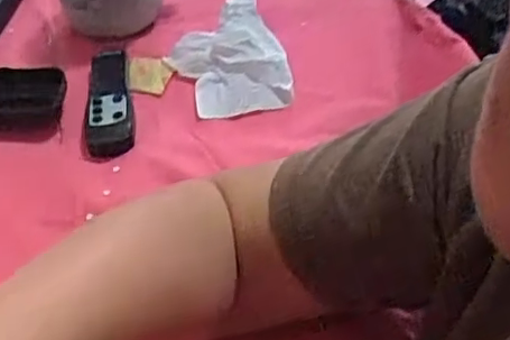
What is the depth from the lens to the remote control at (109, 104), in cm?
53.7
